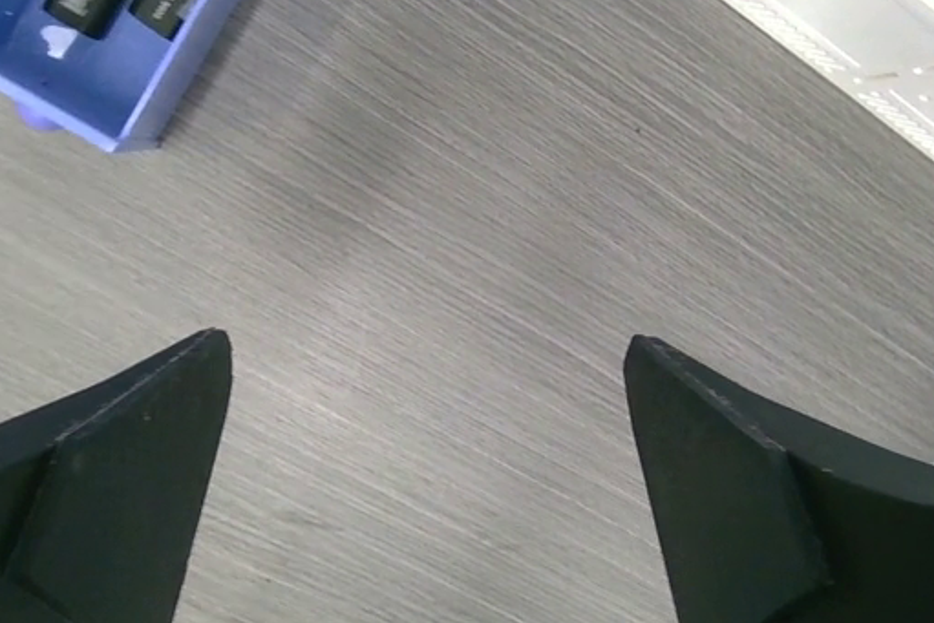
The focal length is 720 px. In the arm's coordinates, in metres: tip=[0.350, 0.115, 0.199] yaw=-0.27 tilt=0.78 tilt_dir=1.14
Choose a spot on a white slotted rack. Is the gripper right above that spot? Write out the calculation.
White slotted rack: at (874, 24)
Going straight down, the gripper lands at: (371, 258)
Gap right in the image ≈ 0.200 m
Gap up in the image ≈ 0.099 m
Image right, in the arm's axes = (cos(yaw), sin(yaw)) = (cos(-0.27), sin(-0.27)) = (0.964, -0.267)
Image up, in the arm's axes = (-sin(yaw), cos(yaw)) = (0.267, 0.964)
Move = gap right · image right + gap up · image up = 0.200 · (0.964, -0.267) + 0.099 · (0.267, 0.964) = (0.219, 0.042) m
New position = tip + move = (0.350, 0.115) + (0.219, 0.042) = (0.569, 0.157) m
Distance to move = √(0.219² + 0.042²) = 0.223 m
Lined up (within 0.02 m)? 0.223 ≥ 0.02, so no
